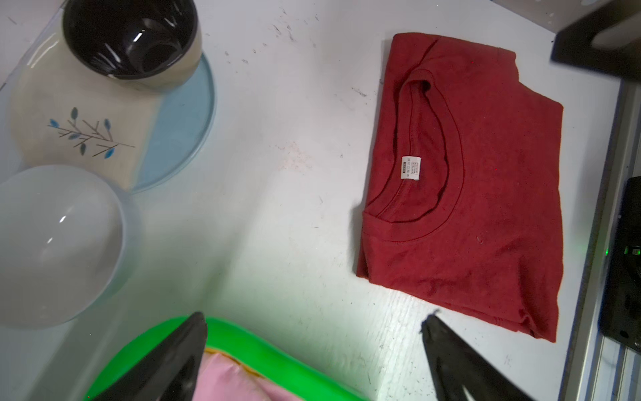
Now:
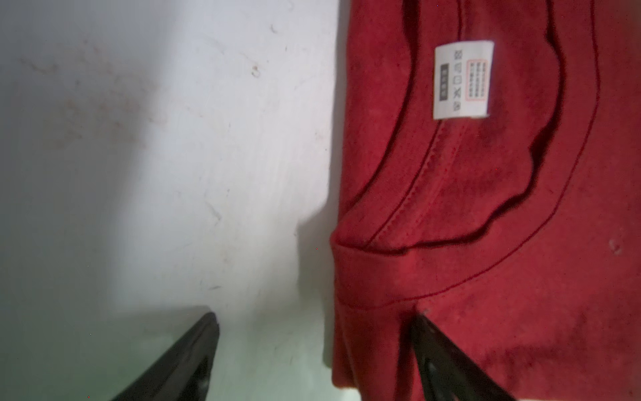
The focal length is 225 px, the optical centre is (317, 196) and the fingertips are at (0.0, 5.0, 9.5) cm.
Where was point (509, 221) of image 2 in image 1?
[428, 218]
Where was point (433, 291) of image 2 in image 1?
[399, 240]
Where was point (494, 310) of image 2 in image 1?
[426, 257]
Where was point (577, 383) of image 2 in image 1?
[462, 296]
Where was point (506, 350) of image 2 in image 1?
[433, 278]
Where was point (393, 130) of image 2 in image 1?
[387, 180]
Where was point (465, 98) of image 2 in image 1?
[411, 173]
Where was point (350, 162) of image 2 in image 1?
[371, 188]
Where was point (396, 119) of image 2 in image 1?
[388, 177]
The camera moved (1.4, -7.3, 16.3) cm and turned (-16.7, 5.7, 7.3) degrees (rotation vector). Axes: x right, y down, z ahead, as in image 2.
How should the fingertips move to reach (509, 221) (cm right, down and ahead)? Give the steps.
In image 1: (428, 218)
Lens distortion: small
Corrected for the turn = (428, 218) rotated by (16.7, -5.7, -7.3) degrees = (401, 140)
Shift in x = 401 − 509 = -108 px
Pixels from centre = 401 − 317 = 84 px
Depth = (focal length × move right − pixels from centre × move ahead) / shift = (225 × 1.4 − 84 × 16.3) / (-108) = (315 − 1369.2) / (-108) = -1054.2 / (-108) = 9.8 cm
Right of the camera = (x − centre x) × depth / focal length = (509 − 317) × 9.8 / 225 = 8.4 cm
Down from the camera = (y − centre y) × depth / focal length = (221 − 196) × 9.8 / 225 = 1.1 cm
From the fingertips = (right, down, depth) − fingertips = (8.4, 1.1, 9.8) − (0.0, 5.0, 9.5) = (8.4, -3.9, 0.3) cm
Between the fingers? no
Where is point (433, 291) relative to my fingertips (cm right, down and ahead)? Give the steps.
In image 1: (399, 240)
Lens distortion: small
Corrected for the turn = (399, 240) rotated by (16.7, -5.7, -7.3) degrees = (374, 165)
Shift in y = 165 − 291 = -126 px
Pixels from centre = 165 − 196 = -31 px
Depth = (focal length × move down − pixels from centre × move ahead) / shift = (225 × (-7.3) − (-31) × 16.3) / (-126) = (-1642.5 − (-505.3)) / (-126) = -1137.2 / (-126) = 9.0 cm
Right of the camera ≈ 4.7 cm
Down from the camera ≈ 3.6 cm
From the fingertips = (right, down, depth) − fingertips = (4.7, 3.6, 9.0) − (0.0, 5.0, 9.5) = (4.7, -1.4, -0.5) cm
Between the fingers? maybe
